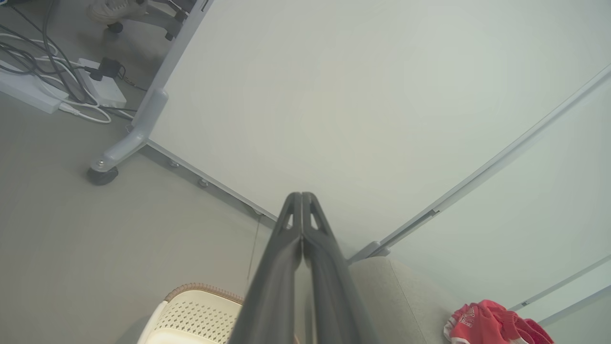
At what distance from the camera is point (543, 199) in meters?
0.907

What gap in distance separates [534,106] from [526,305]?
1279mm

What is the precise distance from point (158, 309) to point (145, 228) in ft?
1.071

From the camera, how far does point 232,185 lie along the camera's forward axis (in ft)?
2.657

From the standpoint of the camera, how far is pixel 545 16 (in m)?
0.567

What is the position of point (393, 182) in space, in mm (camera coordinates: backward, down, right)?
(-843, 2, 315)

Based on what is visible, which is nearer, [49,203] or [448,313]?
[49,203]

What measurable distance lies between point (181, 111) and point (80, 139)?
0.292 meters

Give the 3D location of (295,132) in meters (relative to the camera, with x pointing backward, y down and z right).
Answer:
(-0.718, -0.153, -0.033)

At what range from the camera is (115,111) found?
2.609 ft

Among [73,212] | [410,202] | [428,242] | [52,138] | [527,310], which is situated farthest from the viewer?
[527,310]

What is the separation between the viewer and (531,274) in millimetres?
1163

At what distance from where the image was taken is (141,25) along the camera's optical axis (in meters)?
1.490

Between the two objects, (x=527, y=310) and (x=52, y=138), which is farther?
(x=527, y=310)

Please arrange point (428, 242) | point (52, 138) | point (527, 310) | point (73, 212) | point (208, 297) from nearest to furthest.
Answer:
point (208, 297) → point (73, 212) → point (52, 138) → point (428, 242) → point (527, 310)

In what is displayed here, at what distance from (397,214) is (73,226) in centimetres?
97.8

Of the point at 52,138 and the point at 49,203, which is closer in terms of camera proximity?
the point at 49,203

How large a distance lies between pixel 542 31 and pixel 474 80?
20.6 centimetres

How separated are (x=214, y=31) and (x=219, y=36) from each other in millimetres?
15

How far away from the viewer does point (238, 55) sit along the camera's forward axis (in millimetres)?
598

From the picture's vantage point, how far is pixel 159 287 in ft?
1.702

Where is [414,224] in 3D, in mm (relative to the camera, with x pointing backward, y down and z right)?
(-967, 177, 448)

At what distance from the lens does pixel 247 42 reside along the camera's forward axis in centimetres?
58.3
